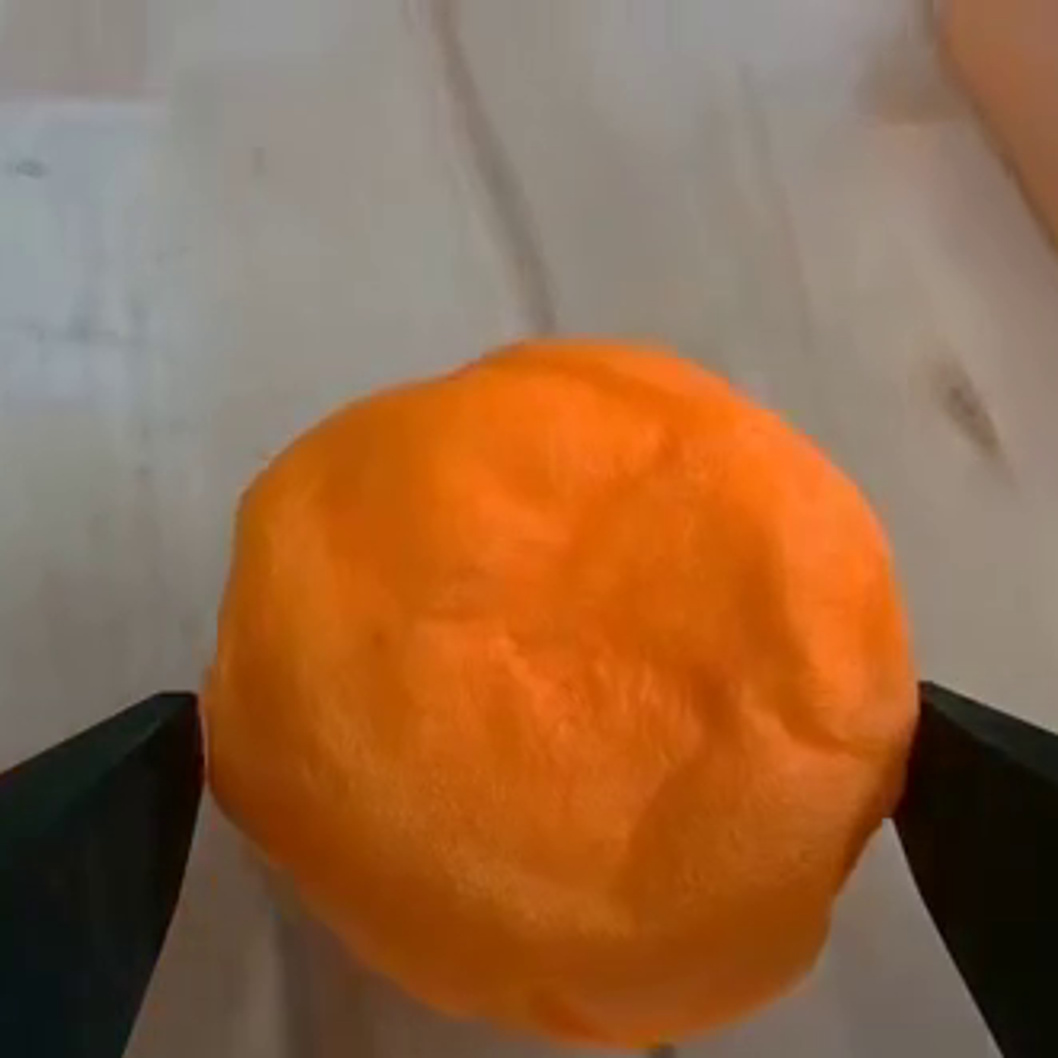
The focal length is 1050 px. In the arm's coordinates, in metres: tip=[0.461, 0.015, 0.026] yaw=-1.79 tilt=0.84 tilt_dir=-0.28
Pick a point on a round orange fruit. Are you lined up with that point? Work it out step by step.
Round orange fruit: at (564, 685)
Spot straight below the gripper: (567, 744)
Error right in the image ~ -0.004 m
Error up in the image ~ -0.002 m
Image right, in the arm's axes = (cos(yaw), sin(yaw)) = (cos(-1.79), sin(-1.79)) = (-0.217, -0.976)
Image up, in the arm's axes = (-sin(yaw), cos(yaw)) = (0.976, -0.217)
Move = error right * image right + error up * image up = -0.004 * (-0.217, -0.976) + (-0.002) * (0.976, -0.217) = (-0.001, 0.004) m
New position = tip + move = (0.461, 0.015) + (-0.001, 0.004) = (0.460, 0.019) m
Distance to move = sqrt((-0.001)**2 + 0.004**2) = 0.004 m
Lined up (within 0.02 m)? 0.004 < 0.02, so yes
